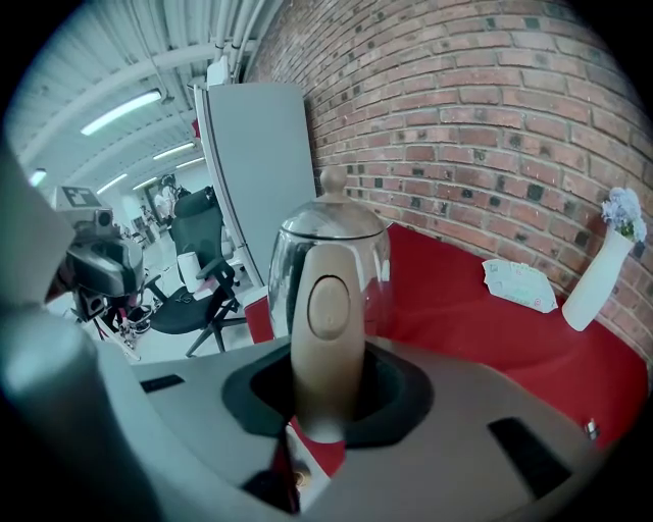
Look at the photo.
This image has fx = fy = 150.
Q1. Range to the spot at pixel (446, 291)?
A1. The camera is 297 mm from the spot at pixel (446, 291).

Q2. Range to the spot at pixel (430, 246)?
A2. The camera is 460 mm from the spot at pixel (430, 246).

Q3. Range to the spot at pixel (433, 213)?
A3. The camera is 469 mm from the spot at pixel (433, 213).

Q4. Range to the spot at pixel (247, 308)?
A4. The camera is 328 mm from the spot at pixel (247, 308).

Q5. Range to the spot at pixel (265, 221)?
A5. The camera is 823 mm from the spot at pixel (265, 221).

